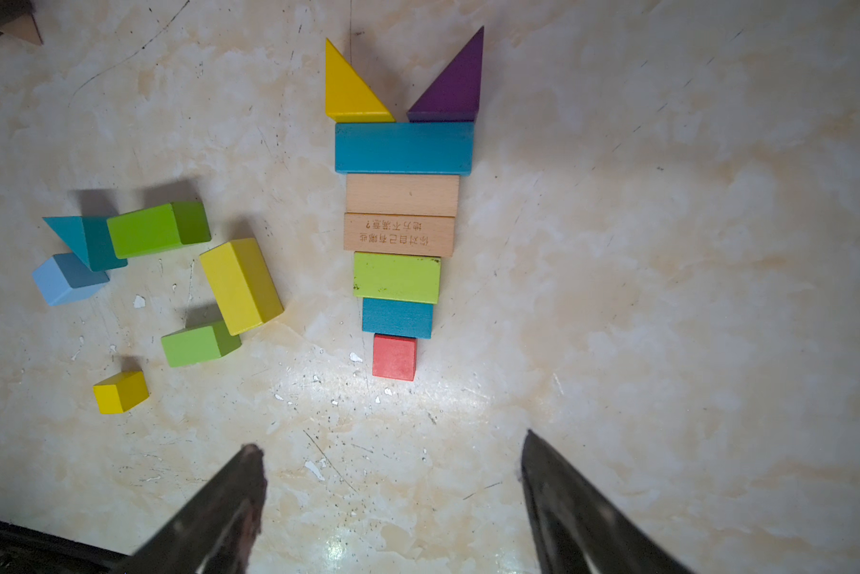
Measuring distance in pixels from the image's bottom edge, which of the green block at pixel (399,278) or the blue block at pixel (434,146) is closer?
The green block
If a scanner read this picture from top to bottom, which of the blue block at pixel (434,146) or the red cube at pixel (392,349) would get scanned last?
The red cube
